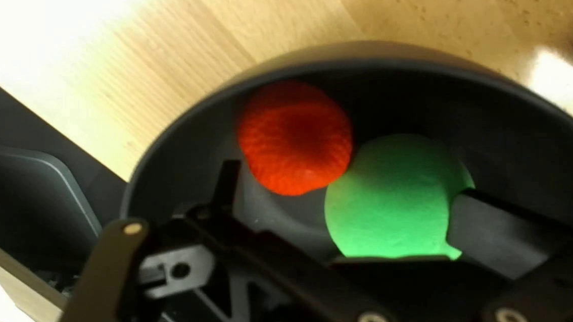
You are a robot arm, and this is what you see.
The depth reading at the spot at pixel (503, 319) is 7.0 cm.
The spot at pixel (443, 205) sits 14.8 cm from the camera.
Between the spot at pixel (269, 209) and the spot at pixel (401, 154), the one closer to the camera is the spot at pixel (401, 154).
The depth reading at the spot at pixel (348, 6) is 14.9 cm.
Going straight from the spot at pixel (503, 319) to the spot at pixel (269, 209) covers 15.2 cm.
